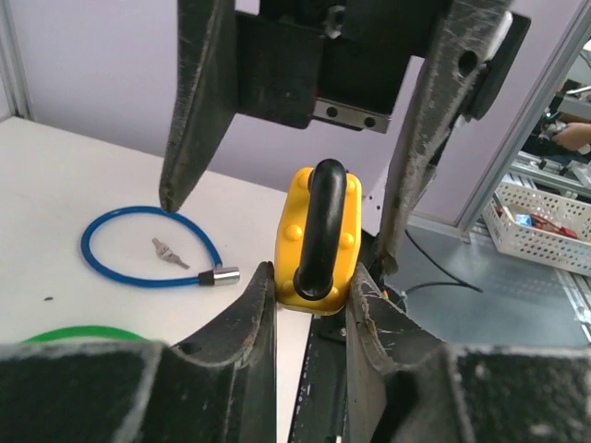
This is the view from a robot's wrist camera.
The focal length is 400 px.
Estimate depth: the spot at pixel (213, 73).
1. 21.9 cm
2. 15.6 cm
2
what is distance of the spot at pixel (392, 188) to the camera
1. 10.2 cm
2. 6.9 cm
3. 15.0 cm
3
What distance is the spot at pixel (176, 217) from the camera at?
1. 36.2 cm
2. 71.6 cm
2
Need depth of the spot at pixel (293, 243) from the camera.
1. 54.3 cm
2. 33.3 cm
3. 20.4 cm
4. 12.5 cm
4
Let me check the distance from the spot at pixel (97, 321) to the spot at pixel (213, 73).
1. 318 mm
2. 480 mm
2
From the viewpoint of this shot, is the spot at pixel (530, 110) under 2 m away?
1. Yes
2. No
1
